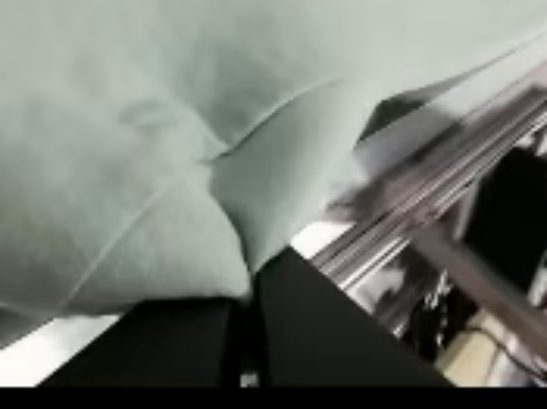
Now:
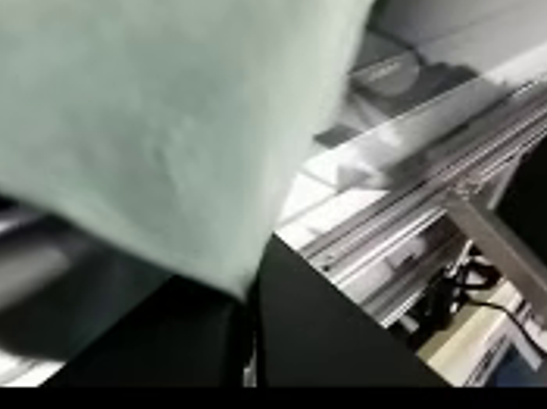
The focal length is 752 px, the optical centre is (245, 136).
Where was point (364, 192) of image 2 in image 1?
[332, 224]
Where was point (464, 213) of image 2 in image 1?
[430, 238]
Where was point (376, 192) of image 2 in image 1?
[343, 223]
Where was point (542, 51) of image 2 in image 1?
[484, 78]
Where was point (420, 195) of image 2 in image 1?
[384, 225]
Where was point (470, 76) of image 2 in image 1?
[418, 105]
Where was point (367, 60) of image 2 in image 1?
moved
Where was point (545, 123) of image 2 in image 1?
[500, 145]
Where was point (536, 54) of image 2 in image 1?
[478, 81]
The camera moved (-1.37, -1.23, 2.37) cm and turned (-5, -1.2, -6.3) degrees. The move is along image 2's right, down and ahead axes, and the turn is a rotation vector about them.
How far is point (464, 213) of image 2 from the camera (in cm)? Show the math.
Same point in image 1: (430, 238)
Lens distortion: small
With the camera's turn undone = (430, 238) rotated by (5, 1.2, 6.3) degrees = (436, 193)
Disparity in x = 436 - 464 = -28 px
Pixels from centre = 436 - 245 = 191 px
Depth = (focal length · move right - pixels from centre · move ahead) / disparity = (752 · (-1.37) - 191 · 2.37) / (-28) = (-1030.24 - 452.67) / (-28) = -1482.91 / (-28) = 53.0 cm
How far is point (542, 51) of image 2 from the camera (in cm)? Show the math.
Same point in image 1: (484, 78)
Lens distortion: small
With the camera's turn undone = (484, 78) rotated by (5, 1.2, 6.3) degrees = (512, 39)
Disparity in x = 512 - 542 = -30 px
Pixels from centre = 512 - 245 = 267 px
Depth = (focal length · move right - pixels from centre · move ahead) / disparity = (752 · (-1.37) - 267 · 2.37) / (-30) = (-1030.24 - 632.79) / (-30) = -1663.03 / (-30) = 55.4 cm
